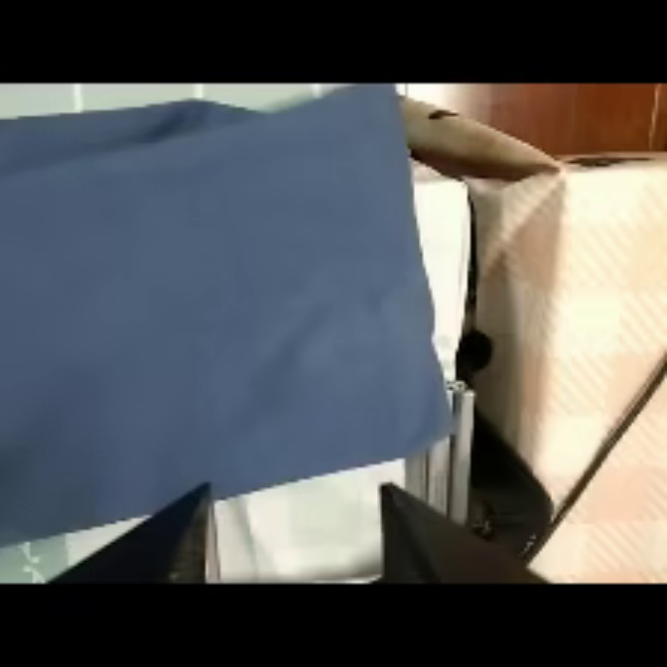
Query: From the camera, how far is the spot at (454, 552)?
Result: The camera is separated from the spot at (454, 552) by 145 mm.
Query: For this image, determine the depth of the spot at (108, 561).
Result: The spot at (108, 561) appears at a camera distance of 139 mm.
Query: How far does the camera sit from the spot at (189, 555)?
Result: From where the picture was taken, the spot at (189, 555) is about 164 mm away.
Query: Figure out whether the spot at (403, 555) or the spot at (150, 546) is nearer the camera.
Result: Of the spot at (150, 546) and the spot at (403, 555), the shallower in depth is the spot at (150, 546).
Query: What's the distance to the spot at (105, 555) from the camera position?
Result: Seen from the camera, the spot at (105, 555) lies at a depth of 142 mm.
